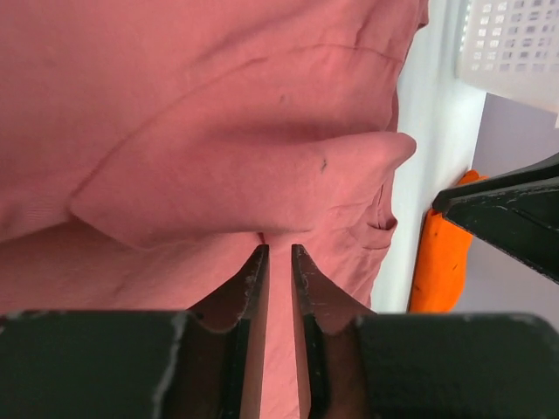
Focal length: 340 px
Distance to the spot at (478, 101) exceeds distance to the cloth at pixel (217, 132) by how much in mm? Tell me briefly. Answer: The spot at (478, 101) is farther by 351 millimeters.
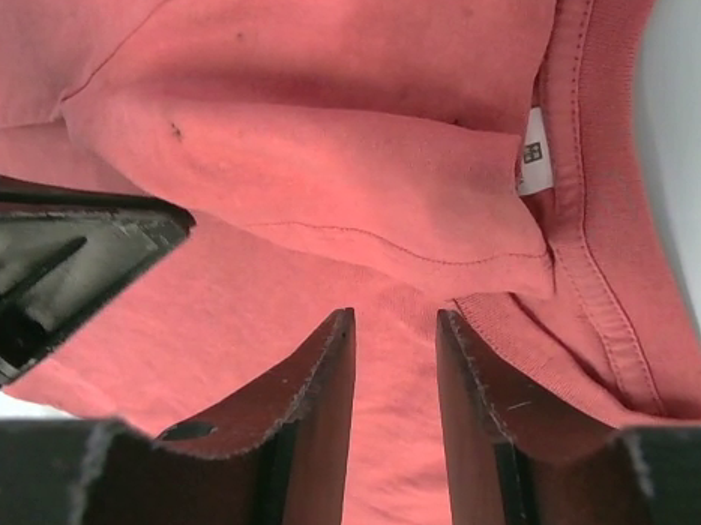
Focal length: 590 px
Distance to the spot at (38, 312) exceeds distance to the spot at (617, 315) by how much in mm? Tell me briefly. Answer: The spot at (38, 312) is farther by 66 millimeters.
